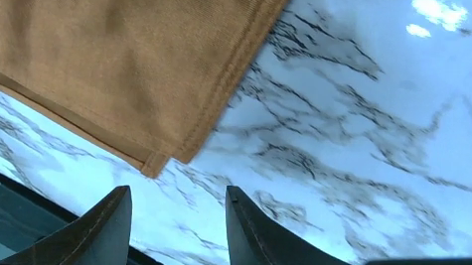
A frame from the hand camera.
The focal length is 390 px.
The brown napkin at pixel (x=121, y=17) sideways from the fingers: how far in mm? A rough figure will do. Return JSON. Use signs: + is right.
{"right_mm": -20}
What distance along the pointing axis separates the jaws from the brown napkin at pixel (x=121, y=17) in mm? A rough figure will do. Return JSON.
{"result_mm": 45}
